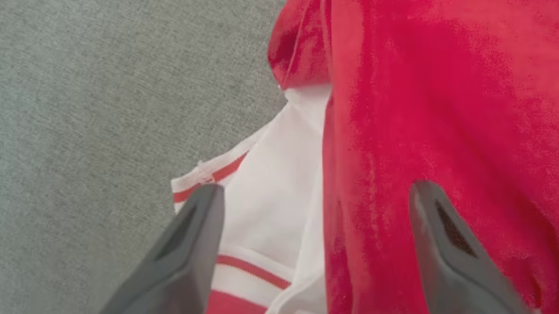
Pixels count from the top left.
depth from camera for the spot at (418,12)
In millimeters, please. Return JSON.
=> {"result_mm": 142}
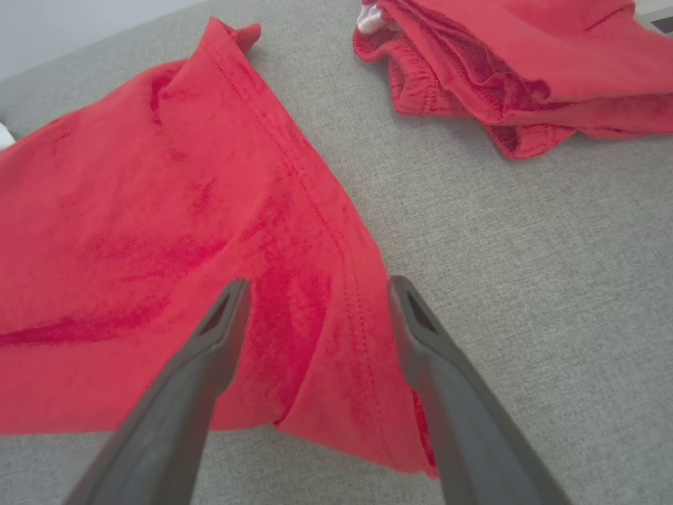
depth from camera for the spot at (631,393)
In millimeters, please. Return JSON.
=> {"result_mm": 139}
